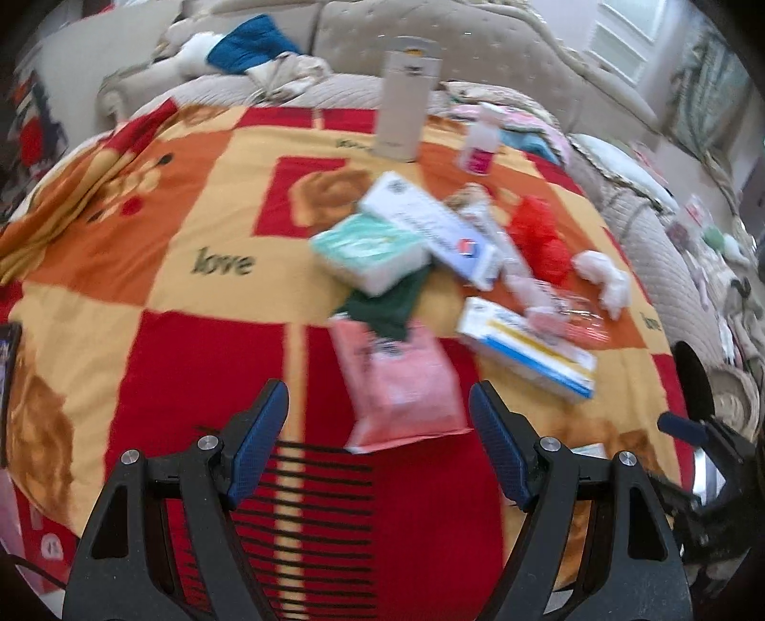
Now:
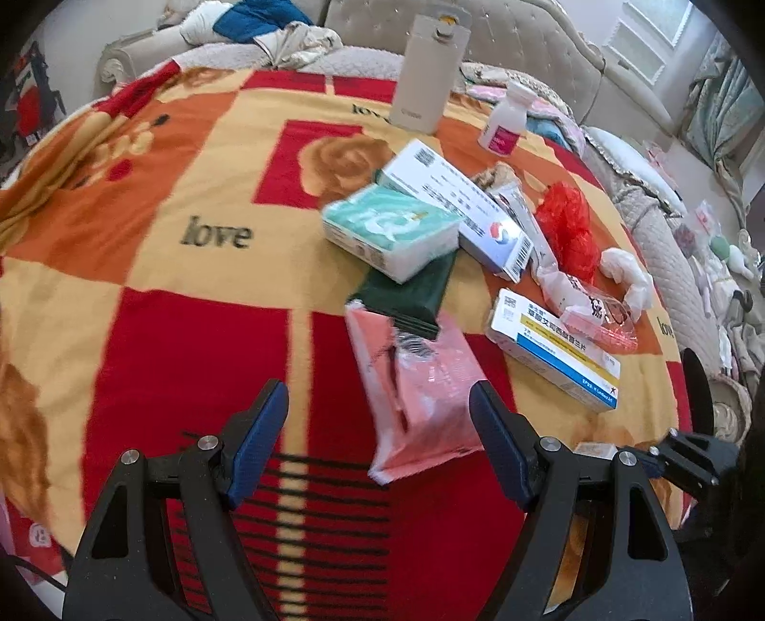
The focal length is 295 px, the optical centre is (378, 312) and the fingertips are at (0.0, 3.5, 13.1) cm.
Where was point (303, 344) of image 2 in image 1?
[297, 352]
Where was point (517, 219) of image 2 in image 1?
[486, 234]
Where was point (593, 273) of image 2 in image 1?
[564, 275]
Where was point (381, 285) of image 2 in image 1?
[361, 299]
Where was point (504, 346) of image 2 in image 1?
[474, 346]
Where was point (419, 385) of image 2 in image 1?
[392, 381]
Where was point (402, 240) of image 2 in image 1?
[378, 261]
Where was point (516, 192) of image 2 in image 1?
[486, 209]
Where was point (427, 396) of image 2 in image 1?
[399, 389]
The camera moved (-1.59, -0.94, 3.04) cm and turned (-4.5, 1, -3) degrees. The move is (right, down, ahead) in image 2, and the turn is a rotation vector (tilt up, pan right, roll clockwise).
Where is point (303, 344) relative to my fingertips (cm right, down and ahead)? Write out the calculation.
In image 1: (297, 352)
Lens distortion: small
Without the rotation = (297, 352) rotated by (4.5, -1, 3) degrees = (291, 324)
Parallax in y = 324 − 344 = -20 px
Pixels from centre = 324 − 312 = 12 px
Depth = (focal length × move down − pixels from centre × move ahead) ÷ parallax = (295 × (-0.94) − 12 × 3.04) ÷ (-20) = (-277.3 − 36.48) ÷ (-20) = -313.78 ÷ (-20) = 15.7 cm
Right of the camera = (x − centre x) × depth ÷ focal length = (303 − 378) × 15.7 ÷ 295 = -4.0 cm
Down from the camera = (y − centre y) × depth ÷ focal length = (344 − 312) × 15.7 ÷ 295 = 1.7 cm
Offset = (right, down, depth) − fingertips = (-4.0, 1.7, 15.7) − (0.0, 3.5, 13.1) = (-4.0, -1.8, 2.6) cm
Is that point where the fingertips would close? no
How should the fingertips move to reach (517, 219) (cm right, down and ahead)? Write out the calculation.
In image 1: (486, 234)
Lens distortion: too large to triangulate
Depth ≈ 21.3 cm
Right of the camera ≈ 11.3 cm
Down from the camera ≈ -7.5 cm
Offset = (right, down, depth) − fingertips = (11.3, -7.5, 21.3) − (0.0, 3.5, 13.1) = (11.3, -11.0, 8.2) cm
Is that point where the fingertips would close? no
